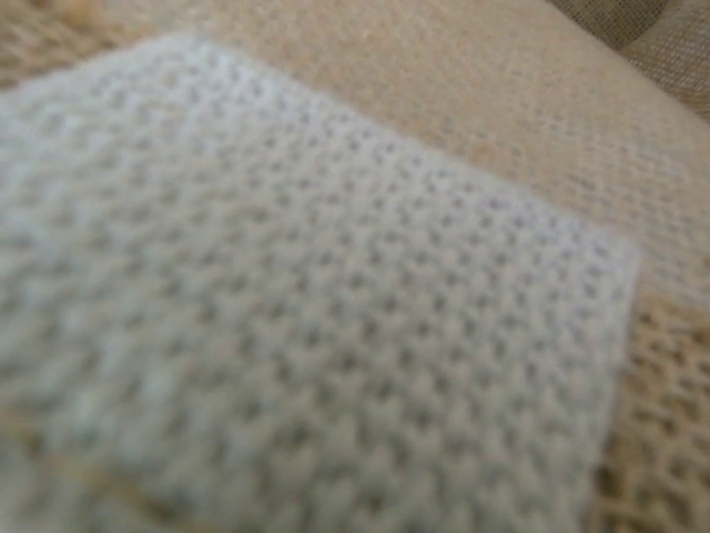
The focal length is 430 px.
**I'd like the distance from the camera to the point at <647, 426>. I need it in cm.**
3.3 cm

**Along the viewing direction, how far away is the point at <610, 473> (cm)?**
3.8 cm

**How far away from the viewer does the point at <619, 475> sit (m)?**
0.038 m

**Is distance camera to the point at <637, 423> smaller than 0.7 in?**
nope

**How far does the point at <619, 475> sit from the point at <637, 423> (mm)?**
7 mm

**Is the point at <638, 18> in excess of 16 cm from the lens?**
yep

